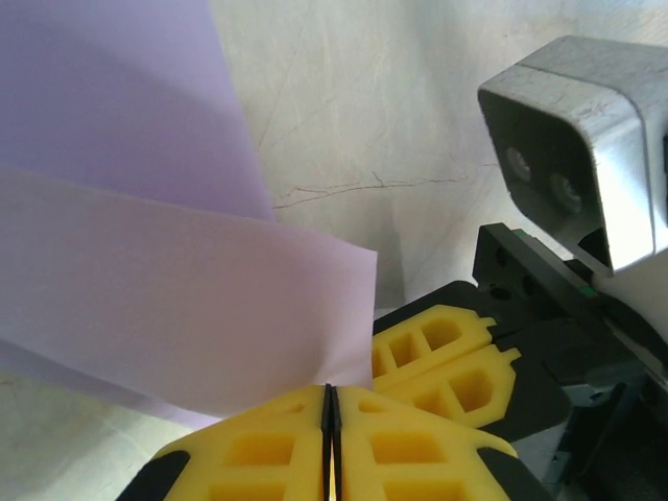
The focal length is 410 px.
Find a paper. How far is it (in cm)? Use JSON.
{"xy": [212, 313], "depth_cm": 8.4}
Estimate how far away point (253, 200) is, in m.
0.10
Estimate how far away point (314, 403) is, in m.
0.08
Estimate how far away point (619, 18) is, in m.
0.28
